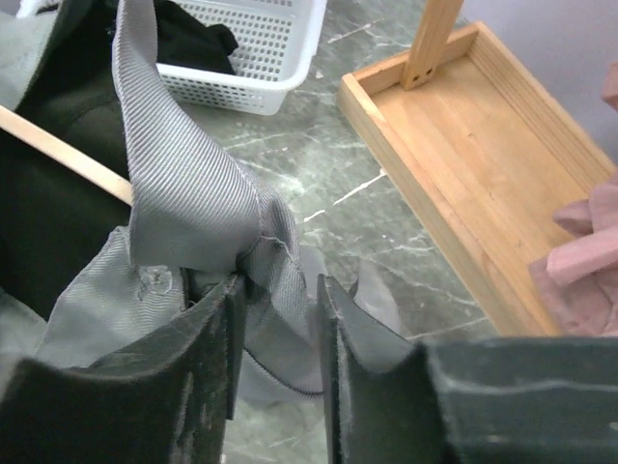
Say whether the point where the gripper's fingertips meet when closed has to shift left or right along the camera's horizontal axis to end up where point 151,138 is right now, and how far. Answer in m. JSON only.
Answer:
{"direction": "left", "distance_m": 0.040}

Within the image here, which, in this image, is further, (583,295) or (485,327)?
(485,327)

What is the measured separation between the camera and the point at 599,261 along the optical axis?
0.893 ft

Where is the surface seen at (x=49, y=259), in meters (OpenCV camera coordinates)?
(-0.130, 0.014, 0.206)

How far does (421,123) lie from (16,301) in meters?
0.512

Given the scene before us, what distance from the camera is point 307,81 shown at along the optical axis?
1.971 feet

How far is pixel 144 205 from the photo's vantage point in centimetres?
12.4

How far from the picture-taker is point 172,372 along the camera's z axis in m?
0.071

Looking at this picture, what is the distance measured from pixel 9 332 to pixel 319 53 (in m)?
0.540

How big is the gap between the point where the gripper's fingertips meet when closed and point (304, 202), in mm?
385

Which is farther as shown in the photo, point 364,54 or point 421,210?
point 364,54

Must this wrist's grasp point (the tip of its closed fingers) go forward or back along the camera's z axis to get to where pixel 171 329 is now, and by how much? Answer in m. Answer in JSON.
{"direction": "back", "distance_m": 0.057}

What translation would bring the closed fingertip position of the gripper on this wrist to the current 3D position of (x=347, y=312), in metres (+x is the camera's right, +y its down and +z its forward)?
(0.019, 0.002, -0.047)

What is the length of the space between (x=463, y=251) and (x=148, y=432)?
0.460 m

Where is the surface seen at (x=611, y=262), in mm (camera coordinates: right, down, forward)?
(192, 19, 268)

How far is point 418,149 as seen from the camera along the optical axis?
565 millimetres

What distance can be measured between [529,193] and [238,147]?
0.387 metres

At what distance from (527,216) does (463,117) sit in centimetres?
16.2

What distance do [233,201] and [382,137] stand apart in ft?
1.361

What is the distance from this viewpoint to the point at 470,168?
22.06 inches

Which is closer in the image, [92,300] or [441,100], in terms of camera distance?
[92,300]

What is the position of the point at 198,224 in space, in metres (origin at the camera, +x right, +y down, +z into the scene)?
(-0.035, -0.002, 0.131)

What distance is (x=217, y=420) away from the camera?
10.9 centimetres

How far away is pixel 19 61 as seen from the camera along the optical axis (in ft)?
0.626

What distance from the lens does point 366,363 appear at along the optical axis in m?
0.067

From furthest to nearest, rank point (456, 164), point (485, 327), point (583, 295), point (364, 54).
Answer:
point (364, 54), point (456, 164), point (485, 327), point (583, 295)

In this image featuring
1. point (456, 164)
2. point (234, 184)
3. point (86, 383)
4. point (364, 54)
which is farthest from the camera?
point (364, 54)
